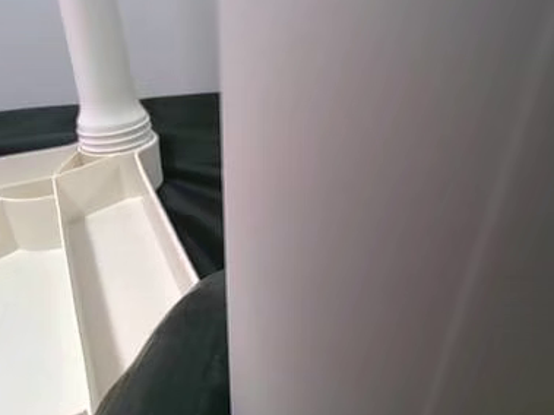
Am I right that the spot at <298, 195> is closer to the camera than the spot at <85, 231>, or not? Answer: Yes
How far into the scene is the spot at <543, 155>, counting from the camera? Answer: About 1.7 inches
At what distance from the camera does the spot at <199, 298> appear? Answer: About 3.0 inches
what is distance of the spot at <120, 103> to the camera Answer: About 16.7 inches
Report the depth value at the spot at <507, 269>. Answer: About 1.9 inches
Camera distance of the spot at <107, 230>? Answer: About 16.1 inches
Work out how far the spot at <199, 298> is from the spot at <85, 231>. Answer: About 13.9 inches
